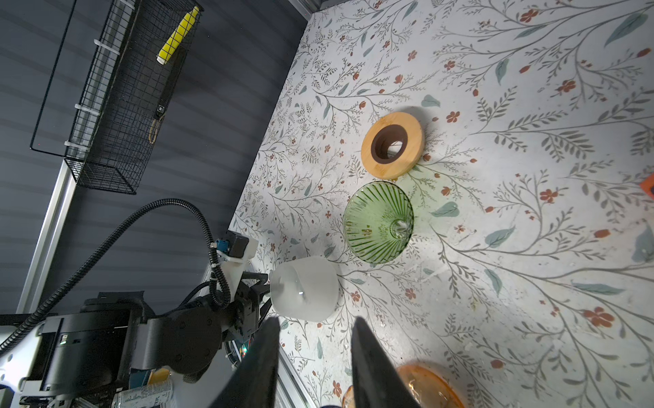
Tell me whether the surface at column 347, row 387 is closer to the camera than the surface at column 377, row 81. Answer: yep
how far past the surface at column 543, row 104 is the surface at column 265, row 58, depth-wise Answer: 40.5 cm
what is distance between the surface at column 103, row 152 and the surface at column 265, row 58 Answer: 45.7 cm
Guess how far the surface at column 103, row 152 is from the lens. Answer: 50.7 cm
